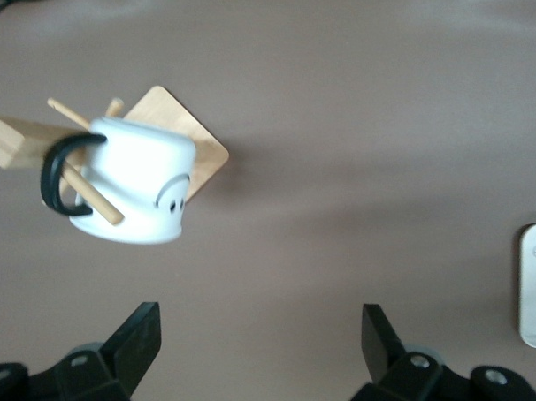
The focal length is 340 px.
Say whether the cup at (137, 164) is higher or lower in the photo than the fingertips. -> Higher.
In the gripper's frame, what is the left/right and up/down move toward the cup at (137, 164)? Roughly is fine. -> Left by 11 cm; up by 7 cm.
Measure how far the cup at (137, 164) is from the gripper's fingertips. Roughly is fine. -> 17 cm.
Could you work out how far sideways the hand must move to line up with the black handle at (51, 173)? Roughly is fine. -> Left by 15 cm.
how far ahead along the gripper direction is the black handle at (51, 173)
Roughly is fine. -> 8 cm.
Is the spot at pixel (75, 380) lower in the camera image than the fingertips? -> Yes.
